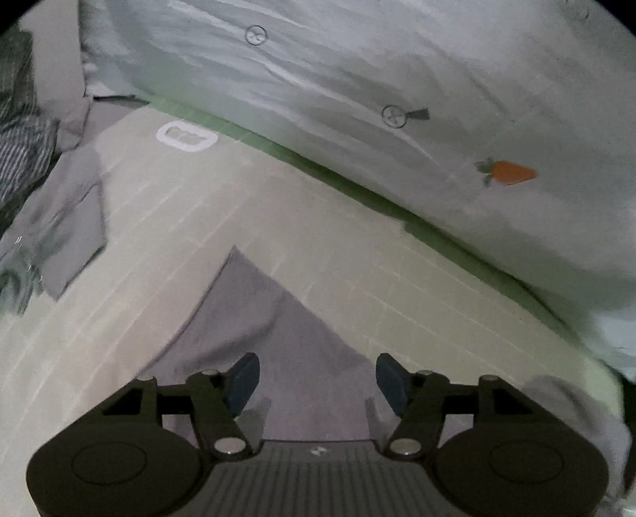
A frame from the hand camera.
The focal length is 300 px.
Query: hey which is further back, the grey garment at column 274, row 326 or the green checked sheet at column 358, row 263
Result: the green checked sheet
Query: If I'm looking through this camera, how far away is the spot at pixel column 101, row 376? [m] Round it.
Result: roughly 0.18 m
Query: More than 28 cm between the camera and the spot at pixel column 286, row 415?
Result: no
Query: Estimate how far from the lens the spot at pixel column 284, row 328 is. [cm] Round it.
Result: roughly 25 cm
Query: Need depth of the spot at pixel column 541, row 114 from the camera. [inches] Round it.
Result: roughly 8 in
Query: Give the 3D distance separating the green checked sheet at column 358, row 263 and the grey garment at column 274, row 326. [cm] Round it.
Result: roughly 12 cm
